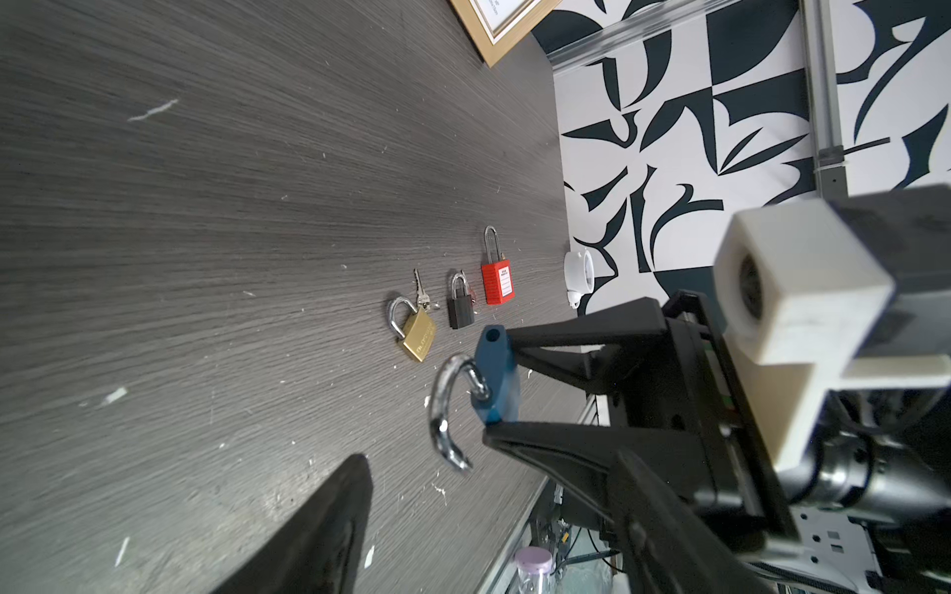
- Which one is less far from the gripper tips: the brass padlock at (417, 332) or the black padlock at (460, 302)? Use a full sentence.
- In the comparison of the brass padlock at (417, 332) and the black padlock at (460, 302), the gripper's nearest is the brass padlock.
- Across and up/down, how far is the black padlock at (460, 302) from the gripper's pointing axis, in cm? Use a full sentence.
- To center the black padlock at (460, 302) on the tool axis, the gripper moves 2.2 cm to the left and 7.6 cm down.
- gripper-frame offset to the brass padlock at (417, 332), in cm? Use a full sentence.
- Measured from the fingertips in the gripper's frame, the brass padlock at (417, 332) lies 5.4 cm to the left, 6.9 cm down and 16.9 cm forward.
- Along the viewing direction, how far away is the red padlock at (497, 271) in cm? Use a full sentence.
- By my estimate, the red padlock at (497, 271) is 38.5 cm from the camera.
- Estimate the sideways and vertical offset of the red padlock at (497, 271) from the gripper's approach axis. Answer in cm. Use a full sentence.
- In the gripper's frame, pointing the fingers straight at the red padlock at (497, 271) calls for a shift of 1.6 cm to the right and 7.2 cm down.
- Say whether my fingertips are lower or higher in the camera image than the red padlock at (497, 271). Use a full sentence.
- The fingertips are lower in the camera image.
